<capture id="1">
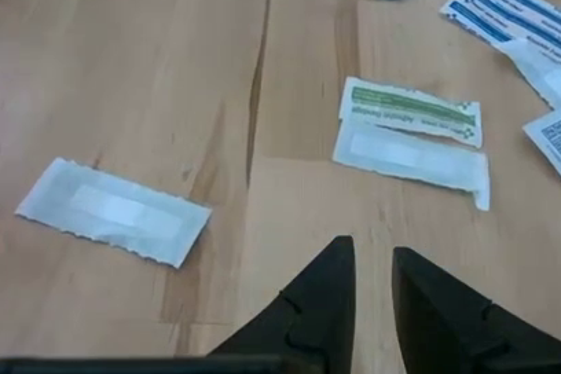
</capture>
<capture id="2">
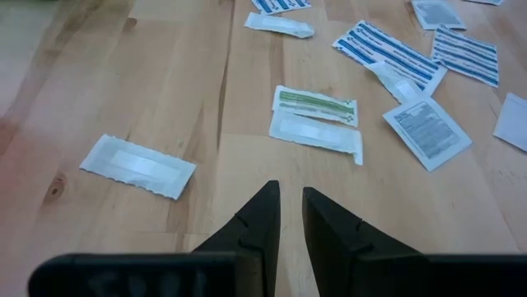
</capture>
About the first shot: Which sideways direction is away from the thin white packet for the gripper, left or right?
right
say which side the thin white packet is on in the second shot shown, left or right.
left
